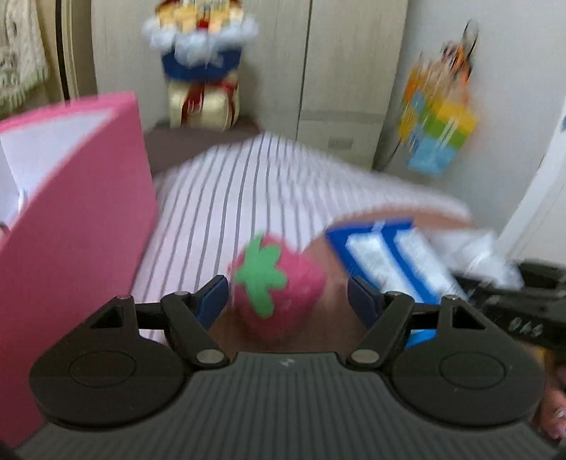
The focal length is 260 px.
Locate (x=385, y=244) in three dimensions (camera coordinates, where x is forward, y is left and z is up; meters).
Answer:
(0.199, -0.079, -0.021)

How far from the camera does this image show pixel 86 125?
0.523ft

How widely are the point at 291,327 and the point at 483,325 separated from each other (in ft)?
0.36

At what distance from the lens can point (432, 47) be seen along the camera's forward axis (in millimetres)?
612

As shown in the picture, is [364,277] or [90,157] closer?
[90,157]

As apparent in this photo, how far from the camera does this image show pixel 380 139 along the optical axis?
1.02 m

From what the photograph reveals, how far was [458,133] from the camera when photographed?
19.47 inches

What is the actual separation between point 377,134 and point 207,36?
2.529 feet

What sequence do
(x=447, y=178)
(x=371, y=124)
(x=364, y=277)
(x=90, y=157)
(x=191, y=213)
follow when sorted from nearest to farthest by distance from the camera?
(x=90, y=157)
(x=364, y=277)
(x=191, y=213)
(x=447, y=178)
(x=371, y=124)

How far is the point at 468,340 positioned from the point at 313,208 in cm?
19.9

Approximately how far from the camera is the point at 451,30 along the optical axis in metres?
0.50

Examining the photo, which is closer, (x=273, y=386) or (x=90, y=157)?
(x=273, y=386)

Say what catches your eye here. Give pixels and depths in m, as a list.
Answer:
- green felt leaf (276, 286): 0.142 m

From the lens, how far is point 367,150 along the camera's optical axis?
103.5cm

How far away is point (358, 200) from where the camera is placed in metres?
0.27

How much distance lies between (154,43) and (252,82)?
39.8 cm

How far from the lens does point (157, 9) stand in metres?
0.44

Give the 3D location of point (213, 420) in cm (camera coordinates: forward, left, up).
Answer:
(3.7, 1.4, -3.8)
